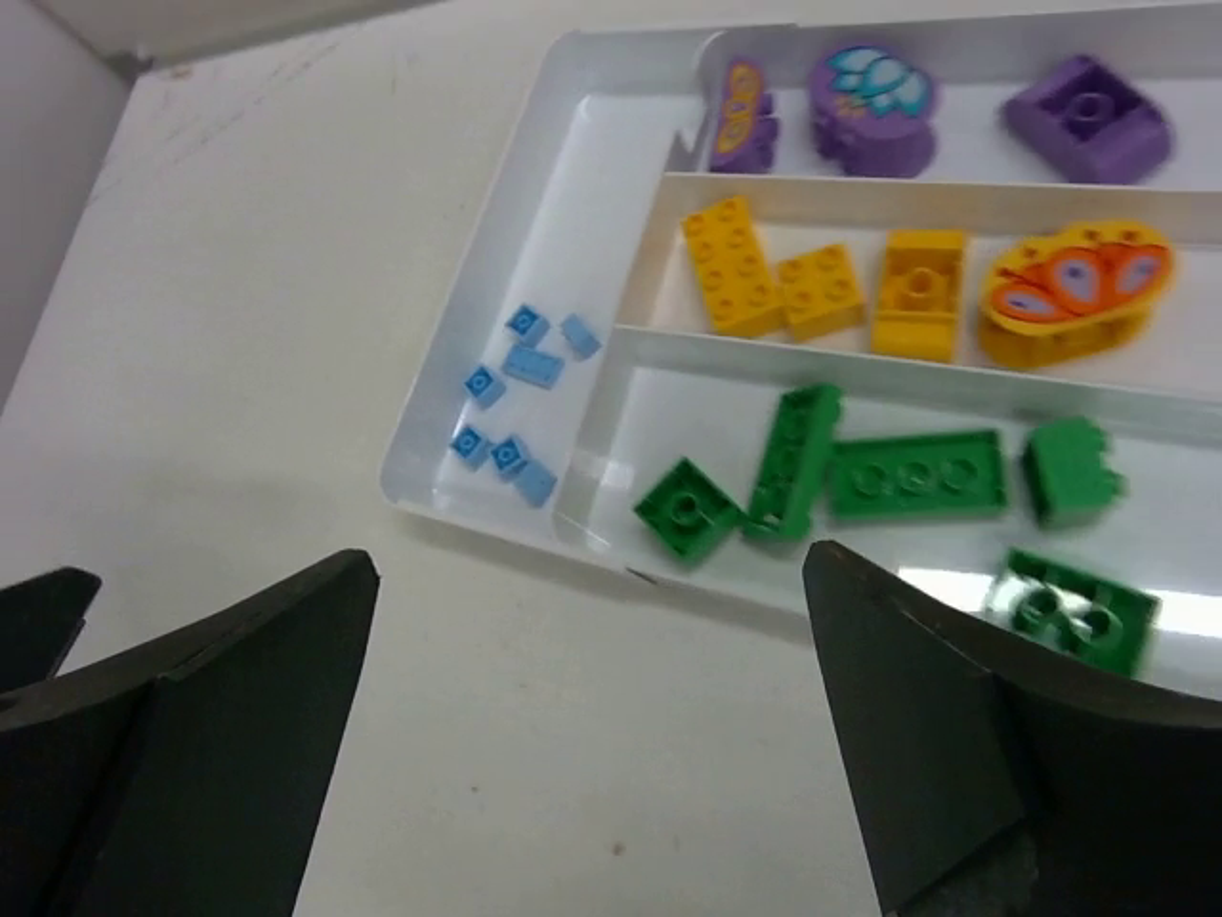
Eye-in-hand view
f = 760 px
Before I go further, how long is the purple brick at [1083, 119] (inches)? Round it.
Approximately 2 inches.

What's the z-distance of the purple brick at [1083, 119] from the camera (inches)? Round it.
Looks like 12 inches.

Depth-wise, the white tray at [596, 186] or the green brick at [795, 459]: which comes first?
Looks like the green brick.

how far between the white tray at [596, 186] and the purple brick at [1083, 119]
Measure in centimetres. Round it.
23 centimetres

